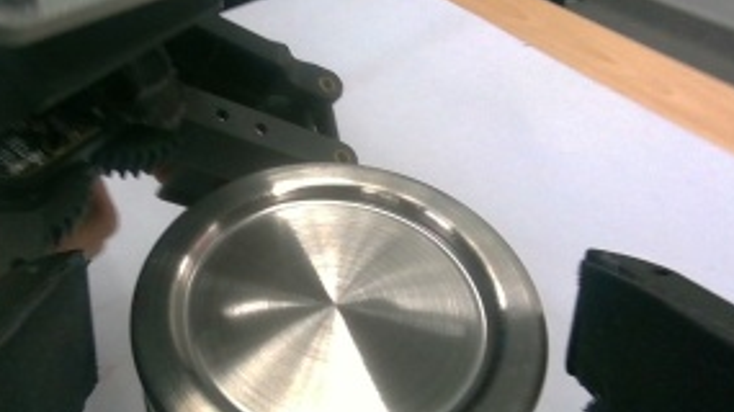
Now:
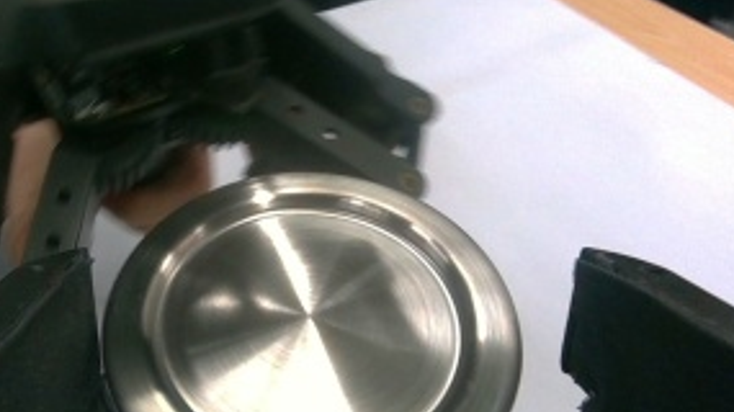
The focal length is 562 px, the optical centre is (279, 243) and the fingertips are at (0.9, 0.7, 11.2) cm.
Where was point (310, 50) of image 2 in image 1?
[215, 51]
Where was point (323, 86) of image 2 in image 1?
[231, 85]
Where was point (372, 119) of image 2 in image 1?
[283, 108]
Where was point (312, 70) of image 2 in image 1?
[216, 72]
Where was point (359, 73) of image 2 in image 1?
[267, 63]
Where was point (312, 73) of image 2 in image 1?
[216, 75]
